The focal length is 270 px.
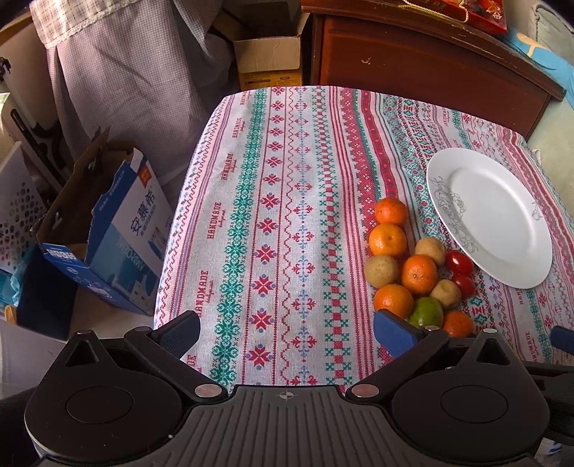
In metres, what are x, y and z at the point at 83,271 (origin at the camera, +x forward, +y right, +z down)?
(0.335, -0.326, 0.037)

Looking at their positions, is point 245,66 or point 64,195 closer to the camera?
point 64,195

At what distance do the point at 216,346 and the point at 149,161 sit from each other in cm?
45.1

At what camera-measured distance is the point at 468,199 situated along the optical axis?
260mm

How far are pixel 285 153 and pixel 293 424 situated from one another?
28.3cm

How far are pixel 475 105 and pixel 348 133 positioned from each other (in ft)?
0.853

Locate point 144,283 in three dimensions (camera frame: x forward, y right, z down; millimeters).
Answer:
(477, -288, 72)

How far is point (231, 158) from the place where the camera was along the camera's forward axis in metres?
0.282

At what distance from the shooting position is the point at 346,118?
328 mm

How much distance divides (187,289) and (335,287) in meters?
0.120

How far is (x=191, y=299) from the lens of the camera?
0.201 m

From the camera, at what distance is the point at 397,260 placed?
0.213 metres

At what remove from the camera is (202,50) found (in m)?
0.357

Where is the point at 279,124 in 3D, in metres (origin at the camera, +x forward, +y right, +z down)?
(0.320, -0.011, -0.160)

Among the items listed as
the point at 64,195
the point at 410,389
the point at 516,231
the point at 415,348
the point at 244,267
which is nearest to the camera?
the point at 410,389

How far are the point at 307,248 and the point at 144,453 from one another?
0.200 m

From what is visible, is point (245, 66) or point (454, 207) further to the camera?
point (245, 66)

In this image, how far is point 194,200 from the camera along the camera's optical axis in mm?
252

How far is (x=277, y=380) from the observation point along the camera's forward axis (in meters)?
0.171

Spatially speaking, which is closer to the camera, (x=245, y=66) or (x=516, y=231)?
(x=516, y=231)

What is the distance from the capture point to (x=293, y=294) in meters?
0.208

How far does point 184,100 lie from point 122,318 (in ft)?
1.575

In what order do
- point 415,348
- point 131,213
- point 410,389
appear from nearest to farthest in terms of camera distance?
point 410,389, point 415,348, point 131,213
